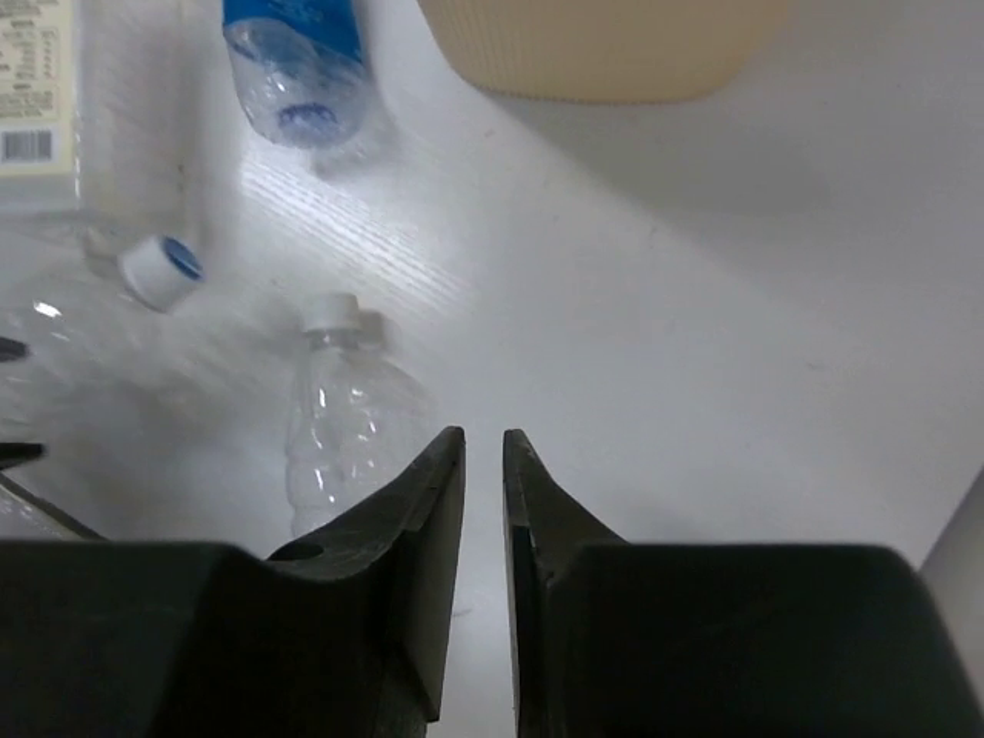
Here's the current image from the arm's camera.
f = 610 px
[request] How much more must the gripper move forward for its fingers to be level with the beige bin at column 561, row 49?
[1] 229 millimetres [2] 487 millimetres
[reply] 1
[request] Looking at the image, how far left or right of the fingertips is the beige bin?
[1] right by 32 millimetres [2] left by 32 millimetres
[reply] 1
